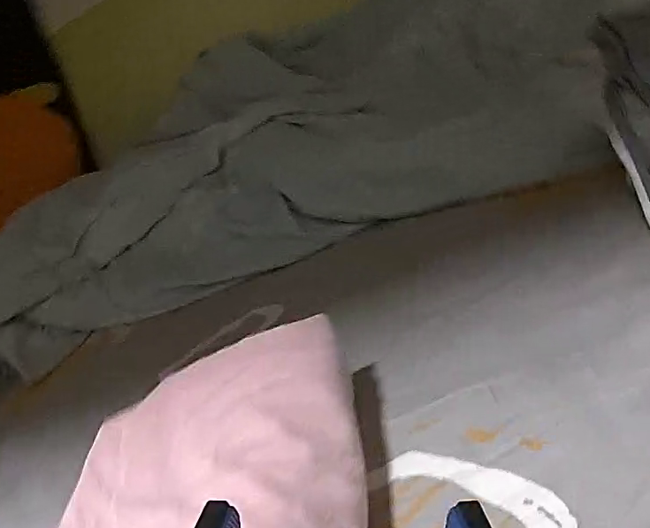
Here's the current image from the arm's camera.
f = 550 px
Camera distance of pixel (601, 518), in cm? 14.7cm
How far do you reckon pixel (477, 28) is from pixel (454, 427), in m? 0.623m
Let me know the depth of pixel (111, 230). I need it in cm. 70.0cm
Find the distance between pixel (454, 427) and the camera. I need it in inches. 8.7in
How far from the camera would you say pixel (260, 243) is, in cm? 58.0cm
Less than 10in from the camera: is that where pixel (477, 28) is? Nope
